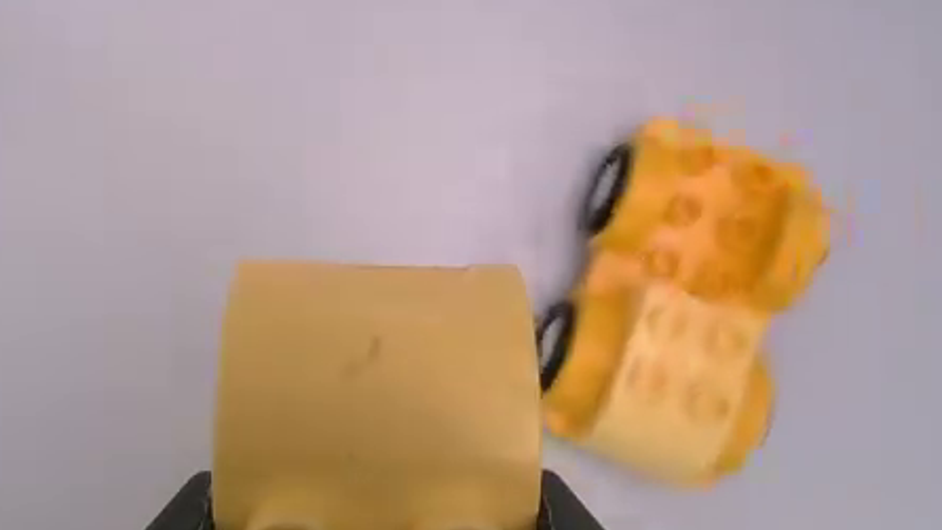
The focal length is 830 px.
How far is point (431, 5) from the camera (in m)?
0.257
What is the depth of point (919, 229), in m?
0.252
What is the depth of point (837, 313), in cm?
25.0
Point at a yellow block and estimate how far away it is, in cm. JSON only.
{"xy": [379, 436], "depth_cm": 8.0}
